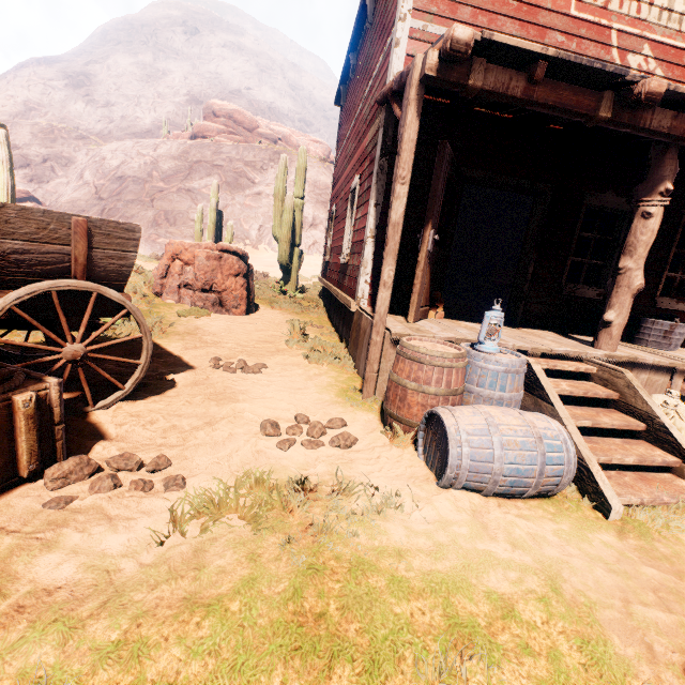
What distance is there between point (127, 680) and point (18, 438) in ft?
4.81

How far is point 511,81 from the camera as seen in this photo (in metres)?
3.26

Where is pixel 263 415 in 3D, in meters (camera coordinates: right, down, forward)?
(-0.76, 0.71, 3.30)

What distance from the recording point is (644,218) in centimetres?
407

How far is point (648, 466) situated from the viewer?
341cm

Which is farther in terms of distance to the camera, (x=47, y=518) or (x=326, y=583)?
(x=47, y=518)

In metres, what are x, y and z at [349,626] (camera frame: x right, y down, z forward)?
(0.03, 1.16, 1.40)

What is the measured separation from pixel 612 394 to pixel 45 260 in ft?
17.9

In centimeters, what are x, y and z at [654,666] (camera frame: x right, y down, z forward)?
(138, 143, 151)

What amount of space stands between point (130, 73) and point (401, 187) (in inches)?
3631

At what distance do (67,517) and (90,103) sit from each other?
90038 millimetres

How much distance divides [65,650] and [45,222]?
2642 millimetres

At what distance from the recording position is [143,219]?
3158 cm

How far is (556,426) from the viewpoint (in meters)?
2.67

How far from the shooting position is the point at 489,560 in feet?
6.17

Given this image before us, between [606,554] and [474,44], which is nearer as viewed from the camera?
[606,554]

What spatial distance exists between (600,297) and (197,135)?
4604cm

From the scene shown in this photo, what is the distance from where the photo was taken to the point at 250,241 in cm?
2955

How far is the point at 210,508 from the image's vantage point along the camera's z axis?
1.96 m

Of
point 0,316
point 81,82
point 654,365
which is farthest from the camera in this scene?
point 81,82

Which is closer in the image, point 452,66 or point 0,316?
point 0,316

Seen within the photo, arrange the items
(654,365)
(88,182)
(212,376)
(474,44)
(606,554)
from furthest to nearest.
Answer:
1. (88,182)
2. (654,365)
3. (212,376)
4. (474,44)
5. (606,554)

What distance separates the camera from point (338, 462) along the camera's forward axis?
2.69 m
